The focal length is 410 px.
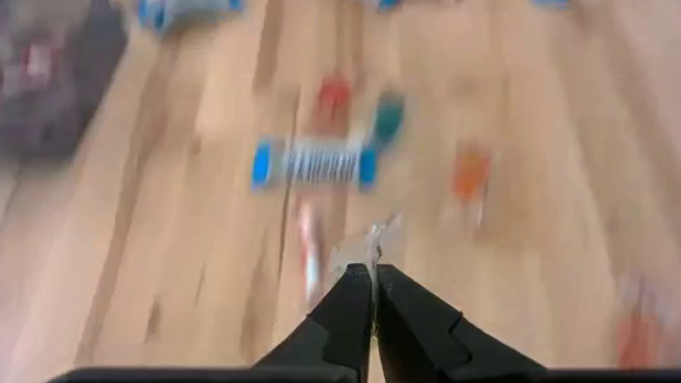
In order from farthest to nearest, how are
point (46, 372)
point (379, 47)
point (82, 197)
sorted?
point (379, 47)
point (82, 197)
point (46, 372)

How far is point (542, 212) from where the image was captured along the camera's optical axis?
0.964 feet

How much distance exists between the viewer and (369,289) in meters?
0.088

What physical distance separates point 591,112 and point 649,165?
0.194 feet

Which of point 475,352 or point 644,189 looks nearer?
point 475,352

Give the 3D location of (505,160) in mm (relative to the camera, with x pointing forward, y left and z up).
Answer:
(318, -126, 24)

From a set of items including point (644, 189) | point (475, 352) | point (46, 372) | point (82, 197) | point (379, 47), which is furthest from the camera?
point (379, 47)

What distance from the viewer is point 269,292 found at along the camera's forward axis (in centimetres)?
27.6

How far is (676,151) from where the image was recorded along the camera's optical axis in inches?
12.31

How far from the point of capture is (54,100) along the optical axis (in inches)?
12.51

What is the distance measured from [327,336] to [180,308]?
0.790 ft

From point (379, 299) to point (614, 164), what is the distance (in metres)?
0.298

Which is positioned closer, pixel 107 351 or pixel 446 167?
pixel 107 351

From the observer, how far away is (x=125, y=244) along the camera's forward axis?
302mm

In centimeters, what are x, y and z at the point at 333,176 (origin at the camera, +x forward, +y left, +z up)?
(31.6, 0.5, 1.1)

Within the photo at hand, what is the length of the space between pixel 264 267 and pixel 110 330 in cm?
11.0

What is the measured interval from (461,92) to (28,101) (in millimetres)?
383

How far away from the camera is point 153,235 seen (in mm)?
304

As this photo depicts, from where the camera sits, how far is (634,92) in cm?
34.4

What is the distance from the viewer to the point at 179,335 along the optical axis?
10.45 inches

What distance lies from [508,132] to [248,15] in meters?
0.278

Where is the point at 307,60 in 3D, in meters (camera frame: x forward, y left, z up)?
(0.387, 0.030, 0.120)

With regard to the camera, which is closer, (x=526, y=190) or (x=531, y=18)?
(x=526, y=190)
